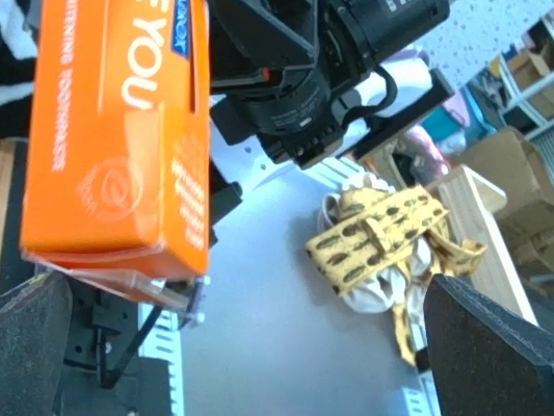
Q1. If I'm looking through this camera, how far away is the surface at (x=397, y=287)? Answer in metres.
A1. The surface at (x=397, y=287) sits about 0.822m away.

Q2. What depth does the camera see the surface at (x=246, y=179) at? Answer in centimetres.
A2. The depth is 50.5cm.

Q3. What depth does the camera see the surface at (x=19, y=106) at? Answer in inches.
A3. 21.2in or so.

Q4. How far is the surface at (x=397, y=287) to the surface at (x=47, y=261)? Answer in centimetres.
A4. About 70.6cm apart.

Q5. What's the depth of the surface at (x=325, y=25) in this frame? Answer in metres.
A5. About 0.341m.

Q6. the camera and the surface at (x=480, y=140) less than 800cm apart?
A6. yes

